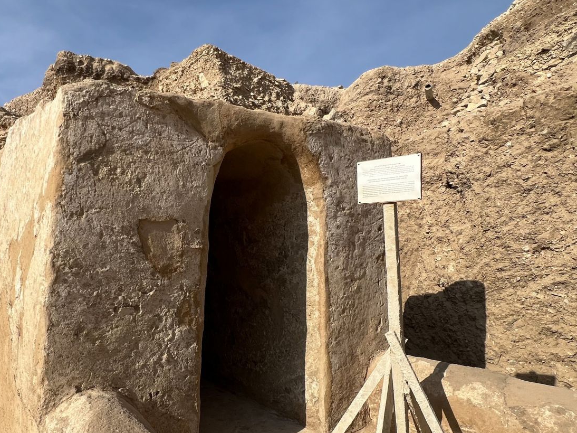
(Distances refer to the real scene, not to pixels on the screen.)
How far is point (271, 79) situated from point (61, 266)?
2.78 m

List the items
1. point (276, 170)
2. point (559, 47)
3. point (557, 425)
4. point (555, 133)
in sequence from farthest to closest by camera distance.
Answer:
point (559, 47) → point (555, 133) → point (276, 170) → point (557, 425)

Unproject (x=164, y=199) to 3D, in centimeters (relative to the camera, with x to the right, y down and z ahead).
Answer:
(-64, -8, 220)

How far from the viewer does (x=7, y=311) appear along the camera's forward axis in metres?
2.21

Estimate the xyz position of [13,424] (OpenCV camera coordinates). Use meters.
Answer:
(-1.43, 1.08, 2.05)

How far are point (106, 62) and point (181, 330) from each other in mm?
3384

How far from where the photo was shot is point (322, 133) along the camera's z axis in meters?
3.02

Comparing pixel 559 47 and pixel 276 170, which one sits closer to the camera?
pixel 276 170

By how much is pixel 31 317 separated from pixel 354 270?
2.04m

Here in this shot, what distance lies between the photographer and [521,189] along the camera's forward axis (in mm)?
4030

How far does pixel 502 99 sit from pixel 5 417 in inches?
204

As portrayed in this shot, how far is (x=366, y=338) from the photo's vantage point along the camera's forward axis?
125 inches

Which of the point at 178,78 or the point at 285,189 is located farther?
the point at 178,78

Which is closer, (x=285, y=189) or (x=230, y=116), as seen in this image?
(x=230, y=116)

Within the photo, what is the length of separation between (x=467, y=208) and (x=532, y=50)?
186 centimetres

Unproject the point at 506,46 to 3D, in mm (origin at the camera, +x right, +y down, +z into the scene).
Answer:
(2392, -1908, 5670)

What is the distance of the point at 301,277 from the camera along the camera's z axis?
3.08 meters

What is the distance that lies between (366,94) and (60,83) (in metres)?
3.96

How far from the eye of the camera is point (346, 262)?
3.07 metres

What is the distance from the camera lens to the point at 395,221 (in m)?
2.68

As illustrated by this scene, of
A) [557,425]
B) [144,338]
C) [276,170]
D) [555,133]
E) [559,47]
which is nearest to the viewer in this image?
[144,338]

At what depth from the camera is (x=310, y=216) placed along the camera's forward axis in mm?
3010

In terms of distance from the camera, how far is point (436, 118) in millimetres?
5958
